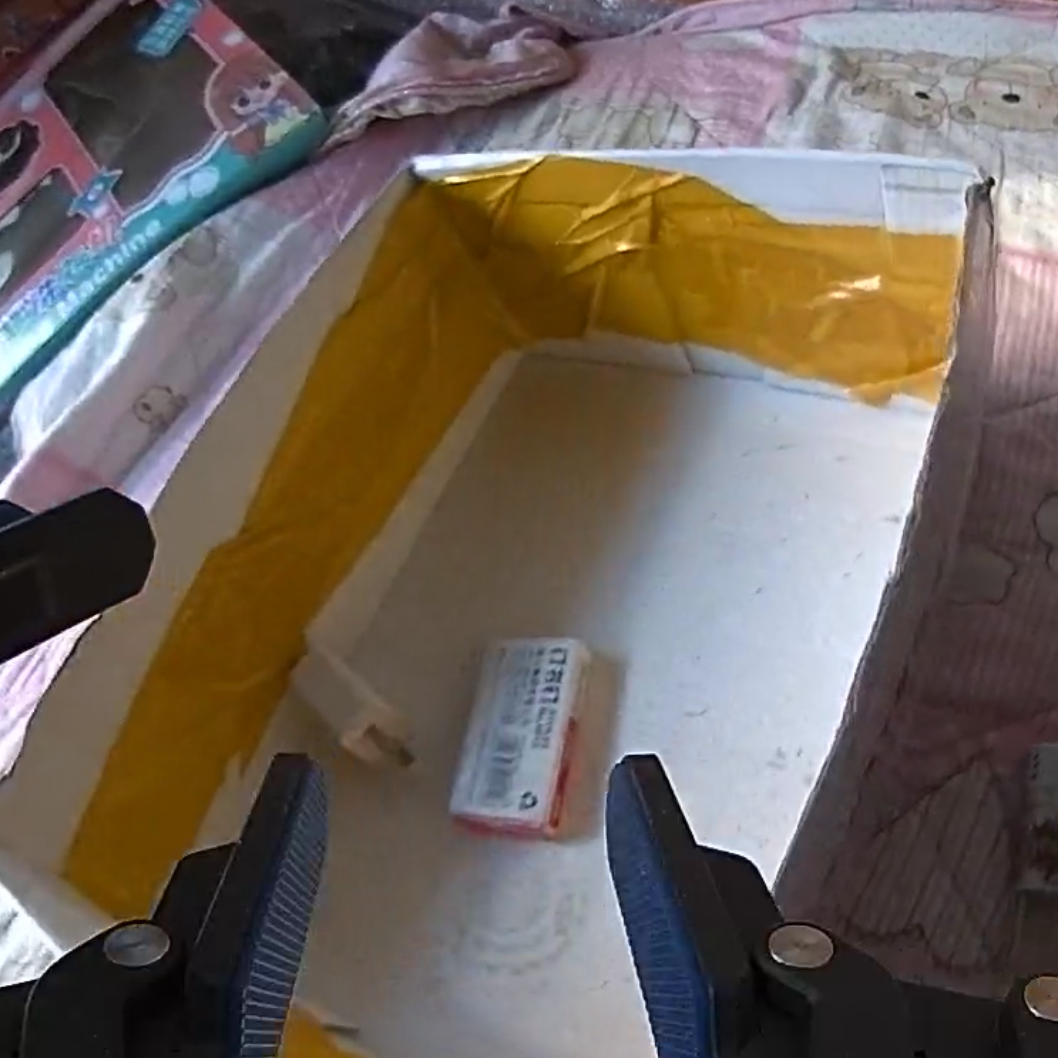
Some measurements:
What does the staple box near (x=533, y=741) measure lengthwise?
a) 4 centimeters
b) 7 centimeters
b
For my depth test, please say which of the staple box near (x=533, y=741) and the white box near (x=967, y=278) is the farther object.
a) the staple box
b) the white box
a
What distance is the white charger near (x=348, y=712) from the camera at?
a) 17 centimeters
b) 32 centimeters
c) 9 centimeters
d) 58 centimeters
b
